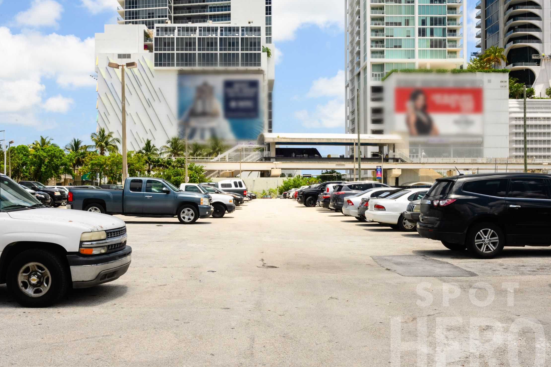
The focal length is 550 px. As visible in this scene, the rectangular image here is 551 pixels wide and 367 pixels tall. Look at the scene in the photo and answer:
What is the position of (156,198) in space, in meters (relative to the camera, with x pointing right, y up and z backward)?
(-4.73, -0.62, -21.70)

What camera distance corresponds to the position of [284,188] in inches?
3087

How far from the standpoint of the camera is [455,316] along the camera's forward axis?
254 inches

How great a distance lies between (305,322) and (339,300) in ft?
4.26

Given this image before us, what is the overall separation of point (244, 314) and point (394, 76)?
63819 millimetres

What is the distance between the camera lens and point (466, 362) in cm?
481

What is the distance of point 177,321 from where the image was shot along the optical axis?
6239mm

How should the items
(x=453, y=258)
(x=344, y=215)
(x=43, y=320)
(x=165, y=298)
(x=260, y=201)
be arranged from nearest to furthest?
(x=43, y=320) < (x=165, y=298) < (x=453, y=258) < (x=344, y=215) < (x=260, y=201)

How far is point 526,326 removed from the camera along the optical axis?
5.97 metres

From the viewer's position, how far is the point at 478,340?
215 inches

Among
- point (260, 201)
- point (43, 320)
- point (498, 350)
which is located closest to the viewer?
point (498, 350)

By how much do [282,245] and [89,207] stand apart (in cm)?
999

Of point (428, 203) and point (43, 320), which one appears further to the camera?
point (428, 203)

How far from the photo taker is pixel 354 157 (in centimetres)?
6158

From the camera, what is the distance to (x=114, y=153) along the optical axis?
78030mm

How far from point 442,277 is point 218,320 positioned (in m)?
4.54

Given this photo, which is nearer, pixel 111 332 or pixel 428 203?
pixel 111 332

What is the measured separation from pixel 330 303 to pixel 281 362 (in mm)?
2478

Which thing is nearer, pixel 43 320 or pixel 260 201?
pixel 43 320

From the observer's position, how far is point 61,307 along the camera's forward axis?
6.89 m

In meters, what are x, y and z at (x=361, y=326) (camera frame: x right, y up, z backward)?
(0.94, -1.57, -6.03)

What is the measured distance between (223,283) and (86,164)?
71368 mm

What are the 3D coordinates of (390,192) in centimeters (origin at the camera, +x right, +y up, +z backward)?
(426, -34, -2035)
